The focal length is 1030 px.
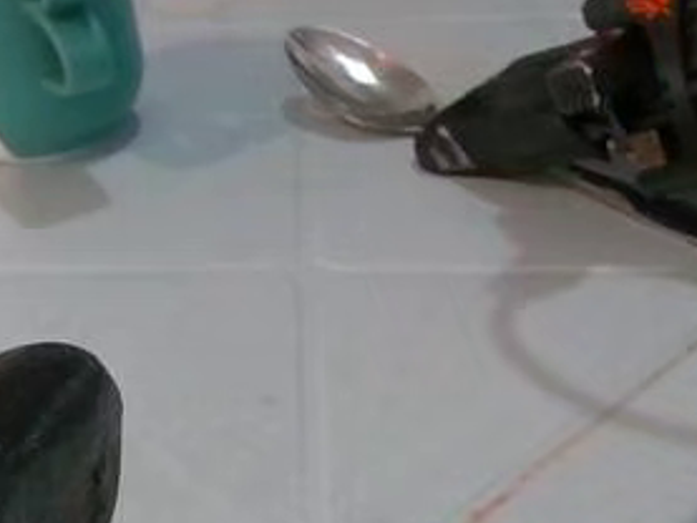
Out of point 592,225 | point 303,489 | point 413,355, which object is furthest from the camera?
point 592,225

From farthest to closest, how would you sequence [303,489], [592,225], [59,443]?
1. [592,225]
2. [303,489]
3. [59,443]

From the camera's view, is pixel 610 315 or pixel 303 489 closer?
pixel 303 489

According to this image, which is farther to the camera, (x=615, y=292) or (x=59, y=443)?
(x=615, y=292)

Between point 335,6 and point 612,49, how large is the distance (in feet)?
0.773

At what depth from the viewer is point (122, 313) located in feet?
0.902

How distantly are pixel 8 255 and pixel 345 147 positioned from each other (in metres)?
0.115

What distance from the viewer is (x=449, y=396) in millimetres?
232

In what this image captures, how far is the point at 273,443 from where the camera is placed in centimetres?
22.3

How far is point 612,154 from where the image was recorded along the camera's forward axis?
29.2 cm

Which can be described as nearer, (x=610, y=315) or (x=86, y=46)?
(x=610, y=315)

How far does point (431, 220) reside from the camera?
0.302 m

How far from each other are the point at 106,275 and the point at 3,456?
0.736 feet

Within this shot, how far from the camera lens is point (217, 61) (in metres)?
0.440

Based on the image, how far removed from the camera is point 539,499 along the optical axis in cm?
20.2

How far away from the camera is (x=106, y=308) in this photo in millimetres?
277

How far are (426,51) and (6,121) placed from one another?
0.173 metres

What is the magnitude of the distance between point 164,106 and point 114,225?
96 mm

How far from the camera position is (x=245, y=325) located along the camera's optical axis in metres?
0.263

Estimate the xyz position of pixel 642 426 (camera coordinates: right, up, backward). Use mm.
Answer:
(64, -36, -218)

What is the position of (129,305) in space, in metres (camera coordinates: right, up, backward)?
(-0.059, -0.012, -0.277)

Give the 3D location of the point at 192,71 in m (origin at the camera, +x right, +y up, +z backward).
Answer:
(-0.064, 0.077, -0.433)

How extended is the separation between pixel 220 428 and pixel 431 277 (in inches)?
3.03
